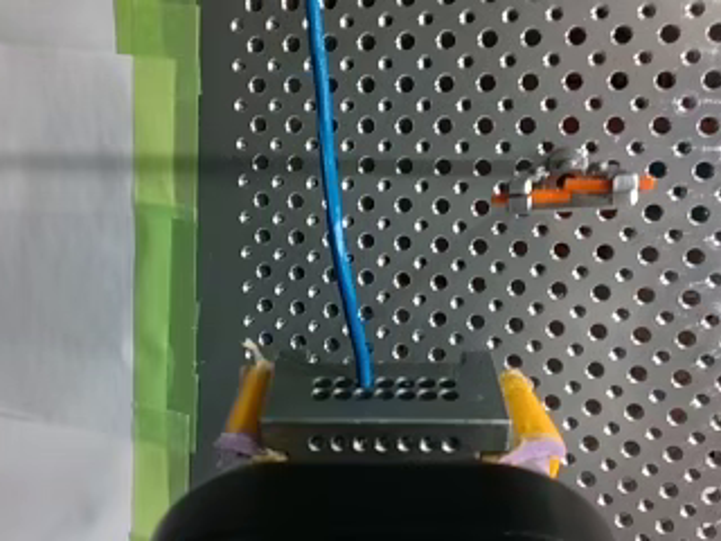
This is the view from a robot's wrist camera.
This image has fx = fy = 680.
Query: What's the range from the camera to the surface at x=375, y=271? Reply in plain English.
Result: The estimated depth of the surface at x=375, y=271 from the camera is 0.362 m.
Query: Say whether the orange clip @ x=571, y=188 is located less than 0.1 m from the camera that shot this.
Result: Nope
